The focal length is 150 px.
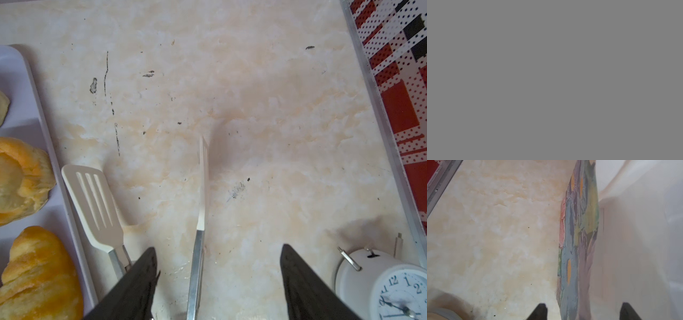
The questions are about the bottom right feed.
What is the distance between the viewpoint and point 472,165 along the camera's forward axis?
13.96 inches

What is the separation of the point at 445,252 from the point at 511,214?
14.2 centimetres

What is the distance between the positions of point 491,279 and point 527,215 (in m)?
0.148

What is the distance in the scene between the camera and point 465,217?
34.9 centimetres

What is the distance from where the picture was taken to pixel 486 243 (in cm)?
34.7

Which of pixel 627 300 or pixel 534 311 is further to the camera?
pixel 627 300

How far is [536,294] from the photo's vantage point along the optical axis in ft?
1.127

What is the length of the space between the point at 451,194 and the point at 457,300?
0.203 metres

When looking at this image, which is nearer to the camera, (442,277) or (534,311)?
(534,311)

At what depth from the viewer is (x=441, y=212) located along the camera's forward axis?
0.348m

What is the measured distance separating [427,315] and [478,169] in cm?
27.4

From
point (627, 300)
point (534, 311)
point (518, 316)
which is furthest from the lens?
point (518, 316)

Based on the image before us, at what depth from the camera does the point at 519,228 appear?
35.0 cm

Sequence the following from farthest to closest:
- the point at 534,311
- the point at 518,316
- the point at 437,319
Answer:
the point at 518,316
the point at 437,319
the point at 534,311

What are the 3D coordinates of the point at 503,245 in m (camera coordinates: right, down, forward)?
(-0.108, 0.009, 0.347)

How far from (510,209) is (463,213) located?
0.303ft

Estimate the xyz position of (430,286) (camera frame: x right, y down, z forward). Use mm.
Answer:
(-233, 81, 340)

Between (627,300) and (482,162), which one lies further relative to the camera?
(482,162)

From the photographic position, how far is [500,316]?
0.340 metres

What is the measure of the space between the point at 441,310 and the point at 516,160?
31.6 cm

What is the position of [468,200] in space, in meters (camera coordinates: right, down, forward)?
(-0.180, -0.082, 0.351)

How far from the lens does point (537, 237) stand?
35.0 cm

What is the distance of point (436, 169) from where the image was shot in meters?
0.396
